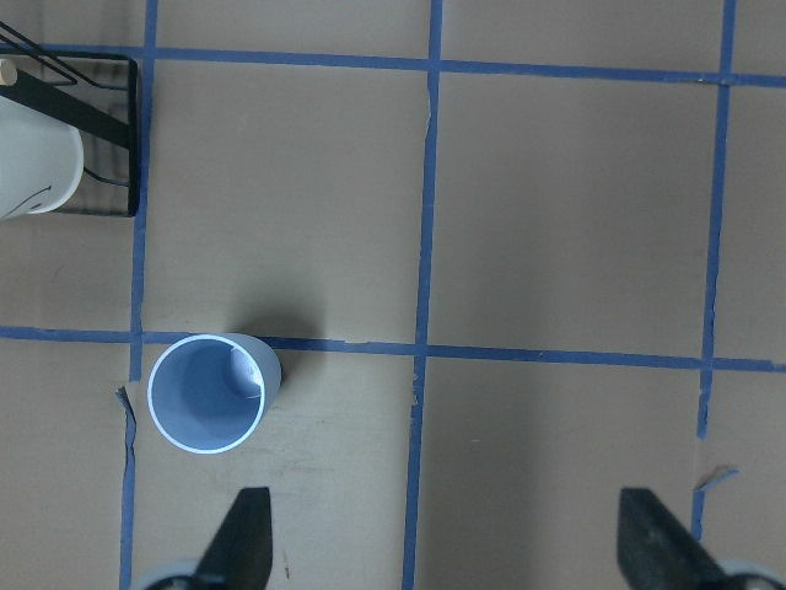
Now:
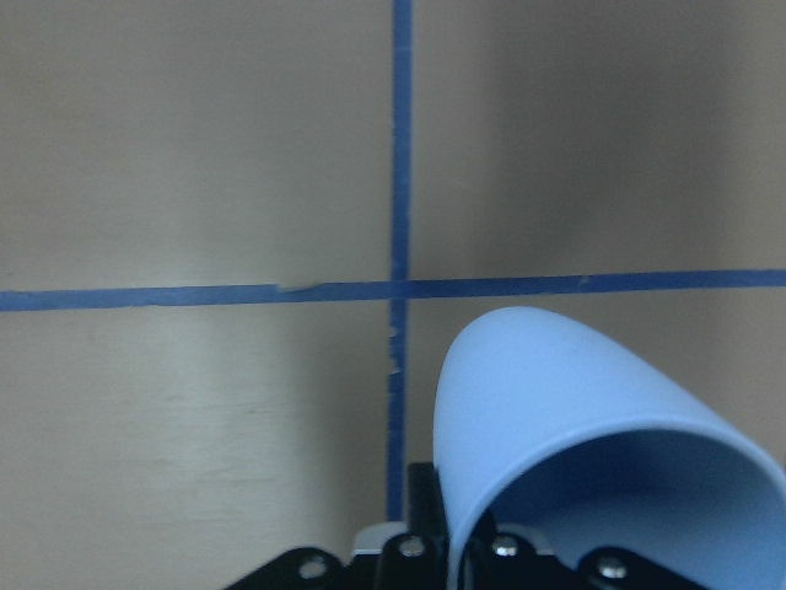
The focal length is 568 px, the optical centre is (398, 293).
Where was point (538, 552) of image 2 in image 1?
on the gripper
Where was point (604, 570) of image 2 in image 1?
on the gripper
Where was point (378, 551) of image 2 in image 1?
on the gripper
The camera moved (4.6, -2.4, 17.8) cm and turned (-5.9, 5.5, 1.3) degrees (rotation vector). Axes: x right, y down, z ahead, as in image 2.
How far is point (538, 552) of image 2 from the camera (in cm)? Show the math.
Same point in image 1: it moves with the camera, so can't triangulate
Estimated depth: about 11.4 cm
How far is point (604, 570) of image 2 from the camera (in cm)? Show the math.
Same point in image 1: it moves with the camera, so can't triangulate
Estimated depth: about 10.6 cm
